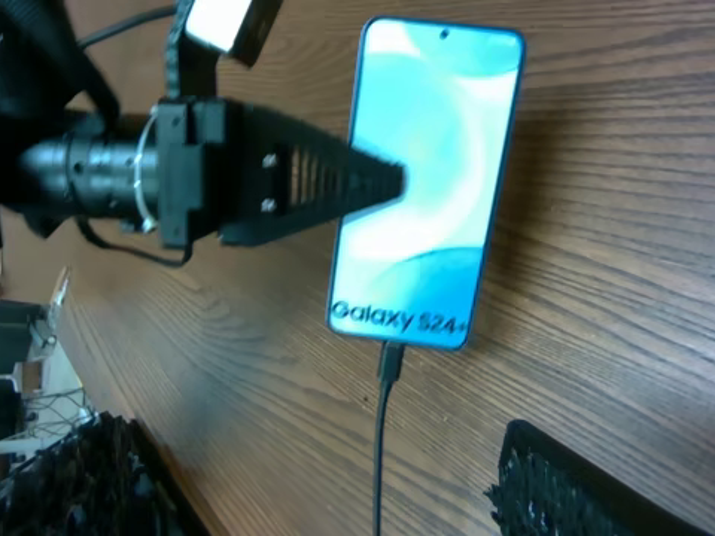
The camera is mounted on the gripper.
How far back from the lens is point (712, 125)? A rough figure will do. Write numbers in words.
Ten inches.
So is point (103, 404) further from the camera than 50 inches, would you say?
No.
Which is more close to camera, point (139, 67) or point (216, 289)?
Point (216, 289).
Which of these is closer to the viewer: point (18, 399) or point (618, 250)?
Point (618, 250).
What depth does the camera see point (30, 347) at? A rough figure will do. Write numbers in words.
One hundred thirty inches.
